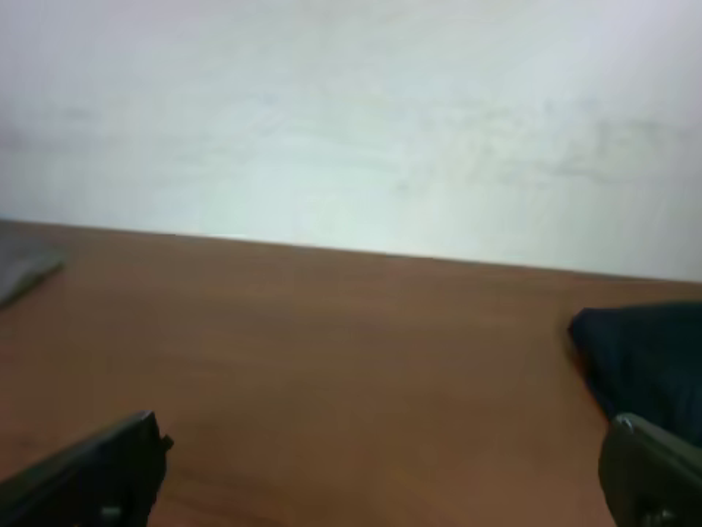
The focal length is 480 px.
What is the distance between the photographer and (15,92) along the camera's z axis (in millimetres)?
688

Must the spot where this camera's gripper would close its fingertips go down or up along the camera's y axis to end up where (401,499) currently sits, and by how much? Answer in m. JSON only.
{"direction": "down", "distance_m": 0.134}

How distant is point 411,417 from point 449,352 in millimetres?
94

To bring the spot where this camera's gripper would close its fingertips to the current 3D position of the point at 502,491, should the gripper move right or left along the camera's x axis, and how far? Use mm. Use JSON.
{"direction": "right", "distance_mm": 104}

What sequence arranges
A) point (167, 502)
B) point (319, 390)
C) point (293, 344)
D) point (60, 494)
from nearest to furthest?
point (60, 494) < point (167, 502) < point (319, 390) < point (293, 344)

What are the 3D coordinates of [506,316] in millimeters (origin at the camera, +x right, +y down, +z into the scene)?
(174, 60, 520)

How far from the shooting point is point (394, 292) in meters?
0.572

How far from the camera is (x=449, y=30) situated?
19.93 inches

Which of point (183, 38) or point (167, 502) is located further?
point (183, 38)

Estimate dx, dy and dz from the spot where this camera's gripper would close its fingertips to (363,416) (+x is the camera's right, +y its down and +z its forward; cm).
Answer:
(0.5, 9.6, 31.0)

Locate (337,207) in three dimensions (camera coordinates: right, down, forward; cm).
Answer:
(-1.7, -7.6, 64.4)

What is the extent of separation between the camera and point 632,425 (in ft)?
0.272

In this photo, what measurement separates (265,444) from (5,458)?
0.658ft

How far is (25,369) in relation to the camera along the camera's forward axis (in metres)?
0.475

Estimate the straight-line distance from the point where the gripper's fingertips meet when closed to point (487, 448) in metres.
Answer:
0.315

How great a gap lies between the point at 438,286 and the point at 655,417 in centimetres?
28.0

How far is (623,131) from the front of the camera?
1.669 feet

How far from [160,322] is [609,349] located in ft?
1.494

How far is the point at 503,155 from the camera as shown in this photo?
556 millimetres

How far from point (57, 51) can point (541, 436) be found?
73.1 centimetres

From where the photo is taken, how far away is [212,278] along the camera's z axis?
610mm

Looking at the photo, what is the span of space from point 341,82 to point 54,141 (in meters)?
0.443

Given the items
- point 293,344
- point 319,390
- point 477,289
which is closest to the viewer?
point 319,390

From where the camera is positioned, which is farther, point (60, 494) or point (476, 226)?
point (476, 226)

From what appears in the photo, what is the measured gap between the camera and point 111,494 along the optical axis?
81 millimetres

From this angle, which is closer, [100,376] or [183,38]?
[100,376]

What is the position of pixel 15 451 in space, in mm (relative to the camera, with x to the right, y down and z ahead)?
(-265, 149, 392)
